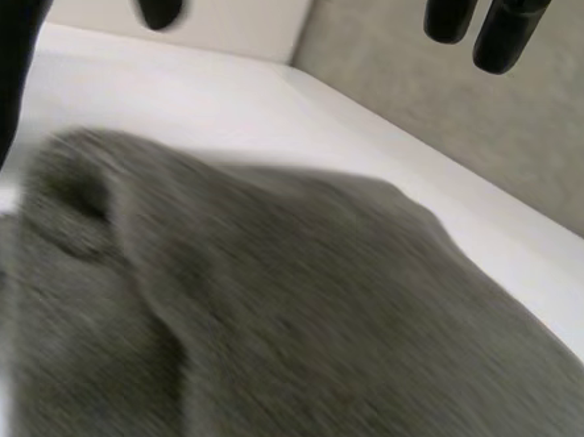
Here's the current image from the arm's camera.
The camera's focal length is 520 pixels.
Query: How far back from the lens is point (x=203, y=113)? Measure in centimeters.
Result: Approx. 57.0 cm
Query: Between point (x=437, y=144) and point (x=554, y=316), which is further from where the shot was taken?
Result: Point (x=437, y=144)
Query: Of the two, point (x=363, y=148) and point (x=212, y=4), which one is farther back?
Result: Point (x=212, y=4)
